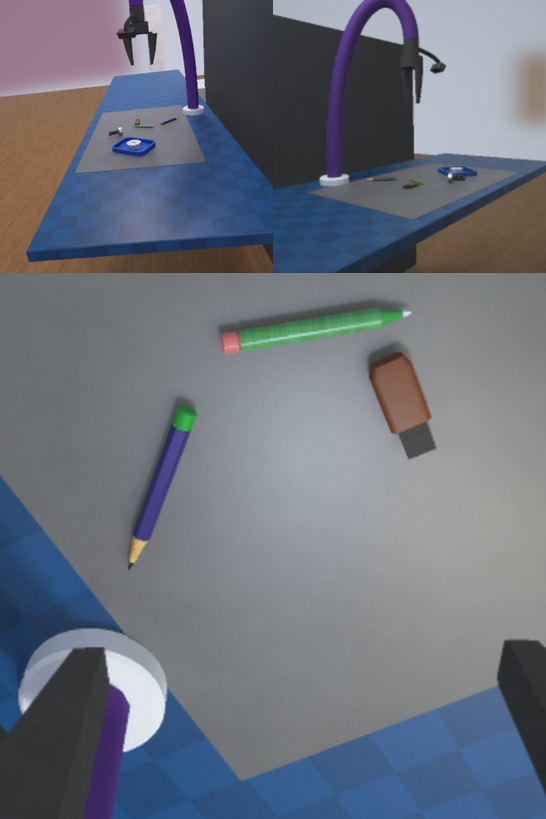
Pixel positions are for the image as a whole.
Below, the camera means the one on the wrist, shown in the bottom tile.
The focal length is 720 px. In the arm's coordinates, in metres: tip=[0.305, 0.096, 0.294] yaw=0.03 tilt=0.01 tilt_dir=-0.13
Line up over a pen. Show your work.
Pen: pixel (309, 329)
Spot straight below the gripper: (260, 321)
Offset right in the image ≈ 0.023 m
Offset up in the image ≈ -0.002 m
Image right, in the arm's axes = (cos(yaw), sin(yaw)) = (cos(0.03), sin(0.03)) = (1.000, 0.030)
Image up, in the arm's axes = (-sin(yaw), cos(yaw)) = (-0.030, 1.000)
Move = offset right × image right + offset up × image up = 0.023 × (1.000, 0.030) + (-0.002) × (-0.030, 1.000) = (0.023, -0.001) m
Goal = tip + move = (0.305, 0.096) + (0.023, -0.001) = (0.328, 0.095) m
Distance to move = √(0.023² + (-0.001)²) = 0.023 m
Lined up before moving (within 0.02 m)? 0.023 ≥ 0.02, so no
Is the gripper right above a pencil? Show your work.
Pencil: pixel (162, 479)
Spot straight below the gripper: (260, 321)
Offset right in the image ≈ -0.051 m
Offset up in the image ≈ -0.078 m
Image right, in the arm's axes = (cos(yaw), sin(yaw)) = (cos(0.03), sin(0.03)) = (1.000, 0.030)
Image up, in the arm's axes = (-sin(yaw), cos(yaw)) = (-0.030, 1.000)
Move = offset right × image right + offset up × image up = -0.051 × (1.000, 0.030) + (-0.078) × (-0.030, 1.000) = (-0.049, -0.080) m
Goal = tip + move = (0.305, 0.096) + (-0.049, -0.080) = (0.256, 0.016) m
Distance to move = √((-0.049)² + (-0.080)²) = 0.094 m
Lined up (within 0.02 m)? 0.094 ≥ 0.02, so no
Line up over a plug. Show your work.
Plug: pixel (403, 403)
Spot straight below the gripper: (260, 321)
Offset right in the image ≈ 0.070 m
Offset up in the image ≈ -0.038 m
Image right, in the arm's axes = (cos(yaw), sin(yaw)) = (cos(0.03), sin(0.03)) = (1.000, 0.030)
Image up, in the arm's axes = (-sin(yaw), cos(yaw)) = (-0.030, 1.000)
Move = offset right × image right + offset up × image up = 0.070 × (1.000, 0.030) + (-0.038) × (-0.030, 1.000) = (0.071, -0.036) m
Goal = tip + move = (0.305, 0.096) + (0.071, -0.036) = (0.376, 0.060) m
Distance to move = √(0.071² + (-0.036)²) = 0.080 m
Lined up before moving (within 0.02 m)? 0.080 ≥ 0.02, so no
